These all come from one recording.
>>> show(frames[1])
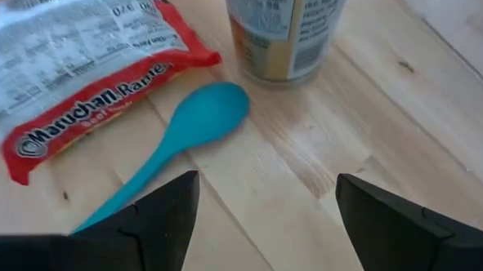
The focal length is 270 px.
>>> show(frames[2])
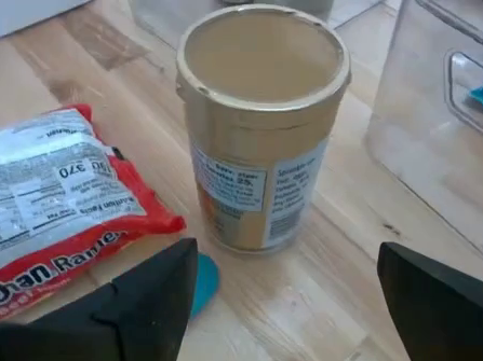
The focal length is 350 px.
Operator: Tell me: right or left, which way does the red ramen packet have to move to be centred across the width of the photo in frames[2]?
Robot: Right.
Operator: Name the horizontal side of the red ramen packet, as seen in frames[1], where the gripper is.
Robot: Right.
